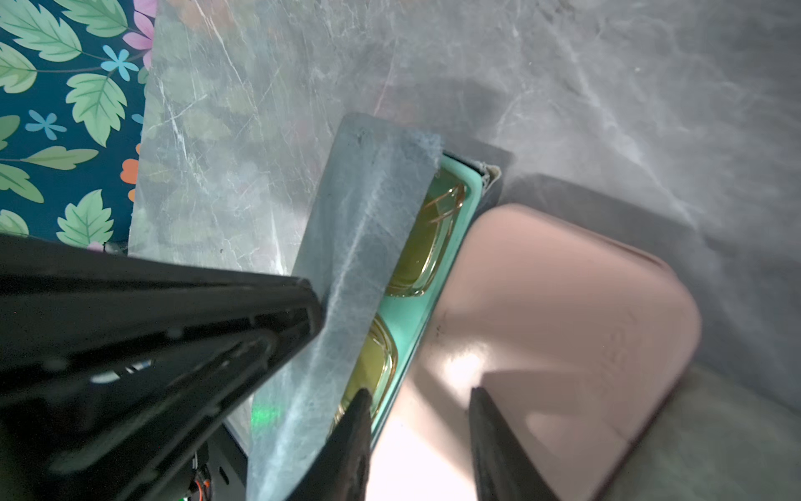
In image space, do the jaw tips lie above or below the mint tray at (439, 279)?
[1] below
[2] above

[1]

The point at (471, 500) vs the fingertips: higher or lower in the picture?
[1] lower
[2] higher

[1]

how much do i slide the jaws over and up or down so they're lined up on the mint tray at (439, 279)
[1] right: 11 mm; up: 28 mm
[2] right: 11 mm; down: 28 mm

[1]

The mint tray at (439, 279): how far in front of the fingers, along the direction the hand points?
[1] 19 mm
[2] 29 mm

[2]

